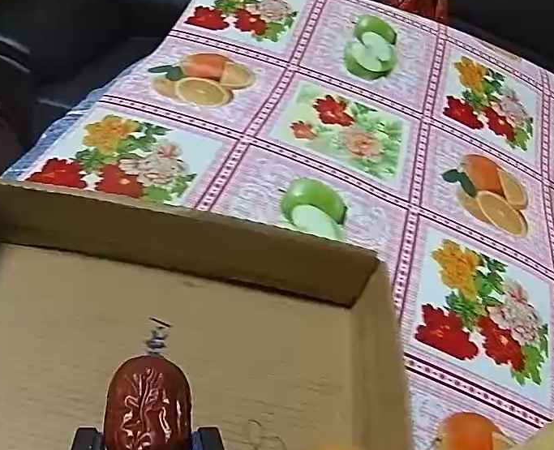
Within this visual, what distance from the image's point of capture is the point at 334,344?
24.2 centimetres

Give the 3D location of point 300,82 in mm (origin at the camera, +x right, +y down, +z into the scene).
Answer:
(25, -123, 422)

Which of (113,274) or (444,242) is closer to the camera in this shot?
(113,274)

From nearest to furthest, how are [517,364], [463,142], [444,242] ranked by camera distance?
[517,364] < [444,242] < [463,142]

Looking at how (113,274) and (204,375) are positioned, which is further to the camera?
(113,274)

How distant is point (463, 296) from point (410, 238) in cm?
5.0

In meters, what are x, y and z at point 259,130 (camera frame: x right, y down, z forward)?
(-0.010, -0.069, 0.361)

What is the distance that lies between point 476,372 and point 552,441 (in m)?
0.150

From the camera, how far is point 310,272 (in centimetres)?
24.6

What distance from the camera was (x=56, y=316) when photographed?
0.696 ft

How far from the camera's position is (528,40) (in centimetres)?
124.8

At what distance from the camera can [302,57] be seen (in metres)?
0.439

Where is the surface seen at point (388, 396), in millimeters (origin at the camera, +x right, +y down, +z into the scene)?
(49, 69, 199)

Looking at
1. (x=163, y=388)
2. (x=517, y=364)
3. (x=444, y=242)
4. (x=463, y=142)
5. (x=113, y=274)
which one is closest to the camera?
(x=163, y=388)

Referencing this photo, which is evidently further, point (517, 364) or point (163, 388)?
point (517, 364)

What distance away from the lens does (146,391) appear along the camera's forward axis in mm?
113

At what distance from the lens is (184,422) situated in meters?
0.113

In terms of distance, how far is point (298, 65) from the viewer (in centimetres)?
43.4

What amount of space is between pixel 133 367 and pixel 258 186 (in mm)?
210

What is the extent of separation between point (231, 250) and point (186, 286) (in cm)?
2.9

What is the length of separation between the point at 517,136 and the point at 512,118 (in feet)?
0.068

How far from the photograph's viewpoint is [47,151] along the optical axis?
1.017ft

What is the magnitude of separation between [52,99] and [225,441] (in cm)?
107.9
